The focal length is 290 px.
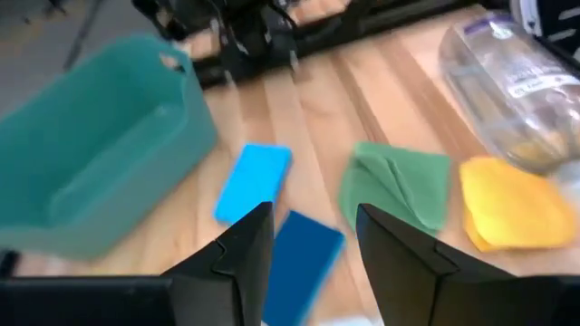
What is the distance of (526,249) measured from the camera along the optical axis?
0.253 m

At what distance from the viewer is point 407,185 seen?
0.873 feet

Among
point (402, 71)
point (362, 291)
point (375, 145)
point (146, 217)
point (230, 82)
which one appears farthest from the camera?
point (230, 82)

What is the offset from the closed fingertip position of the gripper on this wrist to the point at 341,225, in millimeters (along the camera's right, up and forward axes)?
(41, -42, 195)

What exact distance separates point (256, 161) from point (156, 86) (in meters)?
0.215

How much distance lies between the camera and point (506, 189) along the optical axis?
273 mm

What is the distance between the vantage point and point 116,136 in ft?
1.469

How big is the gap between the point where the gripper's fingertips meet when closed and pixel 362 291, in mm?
190

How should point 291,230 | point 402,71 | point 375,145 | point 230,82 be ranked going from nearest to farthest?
point 291,230 → point 375,145 → point 402,71 → point 230,82

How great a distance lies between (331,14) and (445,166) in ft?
1.084

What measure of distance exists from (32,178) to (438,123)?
523 millimetres

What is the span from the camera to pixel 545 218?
0.837 ft

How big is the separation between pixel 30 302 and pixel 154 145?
43.9cm

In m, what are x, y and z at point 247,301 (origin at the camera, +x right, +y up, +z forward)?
(-0.010, -0.032, 0.069)

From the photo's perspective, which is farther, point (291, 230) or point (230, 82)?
point (230, 82)

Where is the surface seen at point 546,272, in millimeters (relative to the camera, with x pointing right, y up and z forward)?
(211, -88, 240)

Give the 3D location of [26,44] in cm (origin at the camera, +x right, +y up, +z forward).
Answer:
(-282.8, 129.3, 310.4)

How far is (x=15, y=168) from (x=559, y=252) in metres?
0.590

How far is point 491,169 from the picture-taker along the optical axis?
11.28 inches

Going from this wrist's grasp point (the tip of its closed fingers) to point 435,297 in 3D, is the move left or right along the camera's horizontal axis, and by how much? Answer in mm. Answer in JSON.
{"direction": "right", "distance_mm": 19}

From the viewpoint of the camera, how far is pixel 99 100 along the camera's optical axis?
1.348ft

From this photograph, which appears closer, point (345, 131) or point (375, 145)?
point (375, 145)

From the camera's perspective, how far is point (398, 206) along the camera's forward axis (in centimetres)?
29.4

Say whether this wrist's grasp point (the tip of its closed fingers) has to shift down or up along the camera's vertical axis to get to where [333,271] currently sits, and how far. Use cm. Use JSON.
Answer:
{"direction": "down", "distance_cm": 8.2}

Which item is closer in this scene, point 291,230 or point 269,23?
point 291,230

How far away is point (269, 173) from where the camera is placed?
1.127ft

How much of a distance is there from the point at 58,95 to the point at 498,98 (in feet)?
1.669
